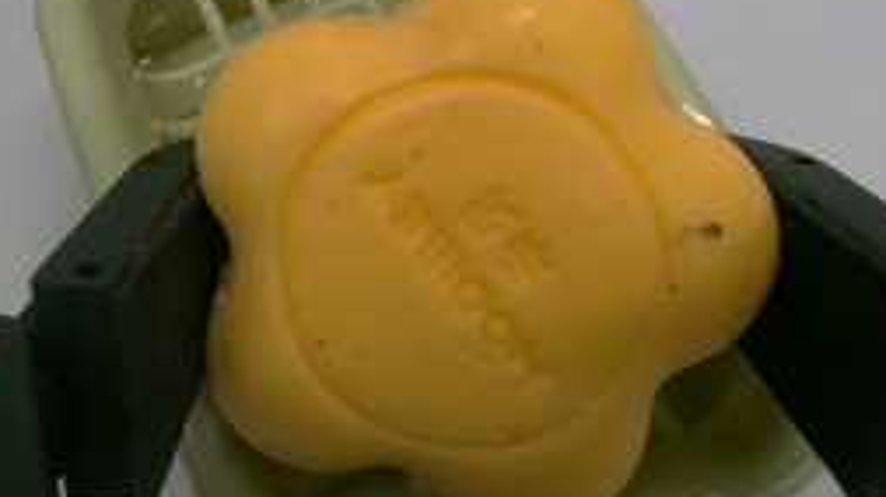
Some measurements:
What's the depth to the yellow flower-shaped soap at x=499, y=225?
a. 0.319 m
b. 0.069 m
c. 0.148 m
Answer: b.
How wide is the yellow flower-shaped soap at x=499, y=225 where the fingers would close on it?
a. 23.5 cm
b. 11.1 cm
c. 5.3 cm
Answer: c.
